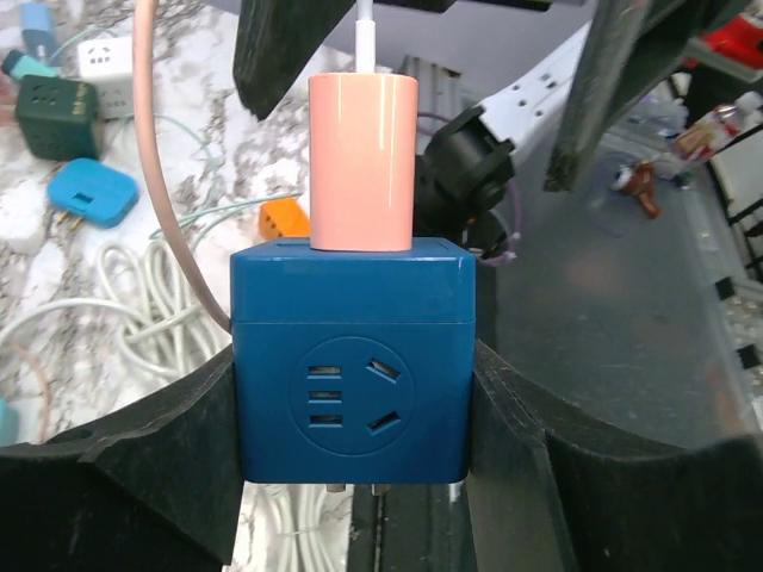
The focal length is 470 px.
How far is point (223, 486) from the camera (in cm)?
10.6
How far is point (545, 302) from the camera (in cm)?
57.3
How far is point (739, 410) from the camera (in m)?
0.60
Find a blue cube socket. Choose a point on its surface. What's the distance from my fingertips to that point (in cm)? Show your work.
Where the fingertips would meet: pixel (364, 350), depth ≈ 14.9 cm
Blue cube socket: pixel (353, 342), depth ≈ 11.0 cm
Ahead = object depth - fingertip depth = 11.0 - 14.9 = -3.9 cm
Right of the fingertips ≈ -0.1 cm
Down from the fingertips ≈ -0.7 cm
Straight-line distance = √(ahead² + right² + down²) = √((-3.9)² + (-0.1)² + (-0.7)²) = 4.0 cm
